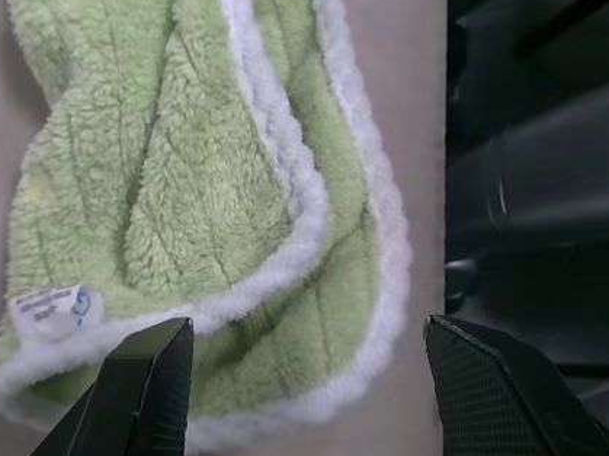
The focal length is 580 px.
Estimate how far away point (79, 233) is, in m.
0.14
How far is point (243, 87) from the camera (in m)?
0.14
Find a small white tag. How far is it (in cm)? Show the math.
Position in the image: (48, 314)
Opposite edges: (13, 322), (102, 307)
Apparent span = sqrt((102 - 13)^2 + (322 - 307)^2) = 90 px
Actual span ≈ 2.1 cm
Depth = focal length * actual span / apparent span = 580 * 2.1 / 90 = 13.5 cm
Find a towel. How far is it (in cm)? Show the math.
Position in the image: (207, 176)
Opposite edges: (18, 187), (400, 198)
Apparent span = sqrt((400 - 18)^2 + (198 - 187)^2) = 382 px
Actual span ≈ 10.1 cm
Depth = focal length * actual span / apparent span = 580 * 10.1 / 382 = 15.3 cm
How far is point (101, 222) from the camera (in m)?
0.14
